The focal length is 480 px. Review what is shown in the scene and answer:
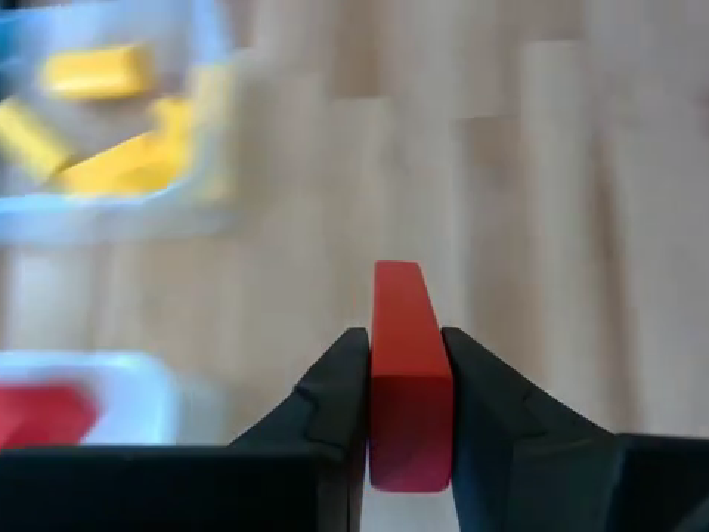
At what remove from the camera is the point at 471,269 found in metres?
0.28

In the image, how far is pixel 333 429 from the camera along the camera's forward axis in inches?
2.46

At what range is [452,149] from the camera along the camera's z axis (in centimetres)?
29.3

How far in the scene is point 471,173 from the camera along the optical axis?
0.29 metres

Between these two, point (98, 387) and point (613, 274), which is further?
point (98, 387)

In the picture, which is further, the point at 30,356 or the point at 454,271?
the point at 30,356

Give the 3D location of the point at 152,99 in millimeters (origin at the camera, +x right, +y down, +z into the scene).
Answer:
(-139, -115, 332)

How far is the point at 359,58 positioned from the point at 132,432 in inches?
10.75

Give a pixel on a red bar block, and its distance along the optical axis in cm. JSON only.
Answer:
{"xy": [408, 370], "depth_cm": 8.4}

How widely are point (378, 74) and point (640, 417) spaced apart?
9.94 inches

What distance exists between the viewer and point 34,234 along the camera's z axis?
0.30 meters

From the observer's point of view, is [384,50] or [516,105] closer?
[516,105]

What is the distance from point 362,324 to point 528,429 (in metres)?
0.21

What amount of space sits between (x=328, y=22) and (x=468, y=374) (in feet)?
1.02

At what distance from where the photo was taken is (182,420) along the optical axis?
23.7cm

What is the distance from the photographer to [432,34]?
31.4cm

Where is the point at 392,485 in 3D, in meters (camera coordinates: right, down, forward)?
(0.007, 0.039, 0.085)

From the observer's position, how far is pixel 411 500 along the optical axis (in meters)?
0.25
